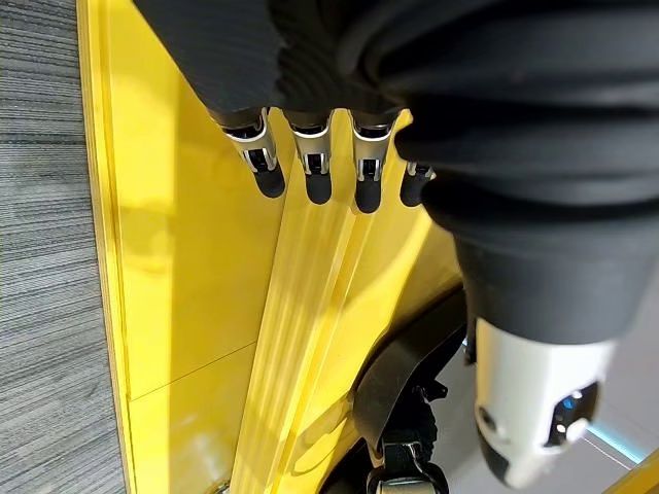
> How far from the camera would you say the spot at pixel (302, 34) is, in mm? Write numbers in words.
sixty millimetres
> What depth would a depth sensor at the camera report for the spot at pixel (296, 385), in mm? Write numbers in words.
two hundred thirteen millimetres
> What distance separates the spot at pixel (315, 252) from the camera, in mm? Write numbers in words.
one hundred seventy-seven millimetres
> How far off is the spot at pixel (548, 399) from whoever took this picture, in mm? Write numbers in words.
seventy millimetres
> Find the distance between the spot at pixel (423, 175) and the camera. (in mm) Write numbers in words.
one hundred thirty-eight millimetres
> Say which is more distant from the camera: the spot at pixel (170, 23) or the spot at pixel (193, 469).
the spot at pixel (193, 469)
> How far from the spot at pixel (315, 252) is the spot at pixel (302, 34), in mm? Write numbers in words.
one hundred twenty-two millimetres
